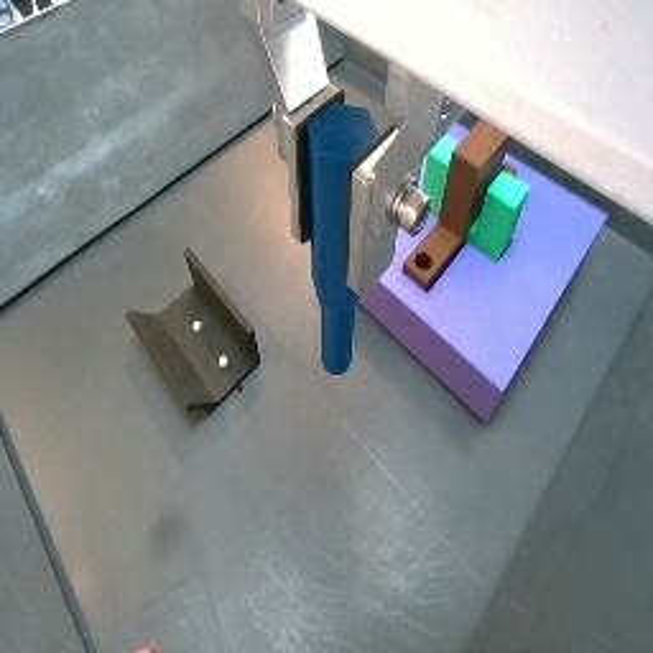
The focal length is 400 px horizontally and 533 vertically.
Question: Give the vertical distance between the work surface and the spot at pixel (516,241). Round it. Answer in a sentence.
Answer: Relative to the work surface, the height of the spot at pixel (516,241) is 2 in.

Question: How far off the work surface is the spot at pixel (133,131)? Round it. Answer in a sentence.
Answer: Measured up from the work surface, the spot at pixel (133,131) is at 2 in.

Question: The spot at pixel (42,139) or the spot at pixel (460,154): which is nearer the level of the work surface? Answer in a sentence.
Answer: The one that's lower is the spot at pixel (42,139).

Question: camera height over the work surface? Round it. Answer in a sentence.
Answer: The camera is 15 in above the work surface.

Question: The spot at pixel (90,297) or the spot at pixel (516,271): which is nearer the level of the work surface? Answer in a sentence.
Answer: Of the spot at pixel (90,297) and the spot at pixel (516,271), the spot at pixel (90,297) is lower.

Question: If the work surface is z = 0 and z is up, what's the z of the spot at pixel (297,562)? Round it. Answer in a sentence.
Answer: Measured up from the work surface, the spot at pixel (297,562) is at 0 in.

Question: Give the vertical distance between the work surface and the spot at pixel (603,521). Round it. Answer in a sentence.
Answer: Measured up from the work surface, the spot at pixel (603,521) is at 2 in.

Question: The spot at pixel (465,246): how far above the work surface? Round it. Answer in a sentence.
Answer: The spot at pixel (465,246) is 2 in above the work surface.

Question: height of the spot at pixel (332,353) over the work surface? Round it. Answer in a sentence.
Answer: Relative to the work surface, the height of the spot at pixel (332,353) is 8 in.

